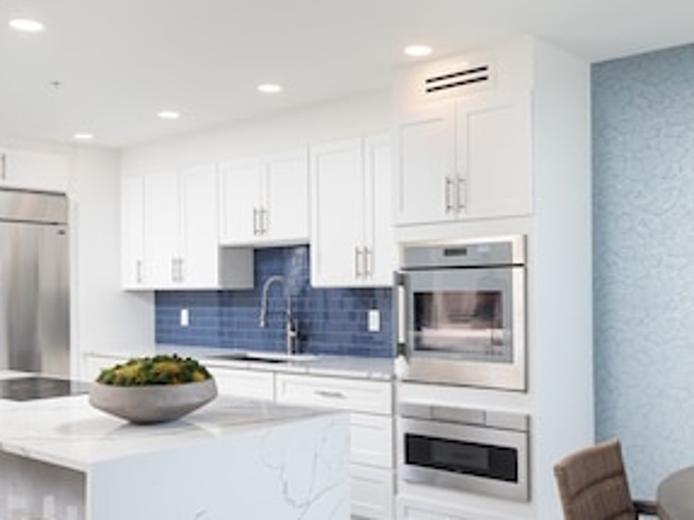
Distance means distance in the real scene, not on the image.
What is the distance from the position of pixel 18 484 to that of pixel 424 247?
2.16 m

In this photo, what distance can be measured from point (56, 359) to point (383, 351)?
103 inches

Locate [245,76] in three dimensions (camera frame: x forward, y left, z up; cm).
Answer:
(446, 53, 97)

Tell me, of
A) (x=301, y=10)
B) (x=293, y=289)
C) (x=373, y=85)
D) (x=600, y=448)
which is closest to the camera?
(x=600, y=448)

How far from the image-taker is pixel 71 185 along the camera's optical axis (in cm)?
629

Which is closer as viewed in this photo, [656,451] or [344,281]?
[656,451]

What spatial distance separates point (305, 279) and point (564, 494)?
3602 mm

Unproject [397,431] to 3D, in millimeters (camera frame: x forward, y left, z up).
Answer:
(4124, -275, -912)

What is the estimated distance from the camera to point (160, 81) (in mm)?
4563

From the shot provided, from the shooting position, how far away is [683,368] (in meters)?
3.71

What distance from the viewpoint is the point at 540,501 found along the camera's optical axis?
3.57 m

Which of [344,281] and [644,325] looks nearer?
[644,325]

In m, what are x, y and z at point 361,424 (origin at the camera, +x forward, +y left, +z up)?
(4.28, -0.09, -0.90)

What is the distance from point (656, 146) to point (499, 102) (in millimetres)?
831

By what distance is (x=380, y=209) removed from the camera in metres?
4.60

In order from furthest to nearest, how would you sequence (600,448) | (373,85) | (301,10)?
(373,85)
(301,10)
(600,448)

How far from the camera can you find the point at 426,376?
3997 millimetres

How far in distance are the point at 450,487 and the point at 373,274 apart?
133 cm

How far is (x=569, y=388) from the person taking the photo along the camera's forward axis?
379 centimetres

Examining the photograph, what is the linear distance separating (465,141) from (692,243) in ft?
3.94

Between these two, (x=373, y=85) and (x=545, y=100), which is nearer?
(x=545, y=100)

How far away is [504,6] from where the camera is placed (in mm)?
3379

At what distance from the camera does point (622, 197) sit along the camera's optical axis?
13.1ft
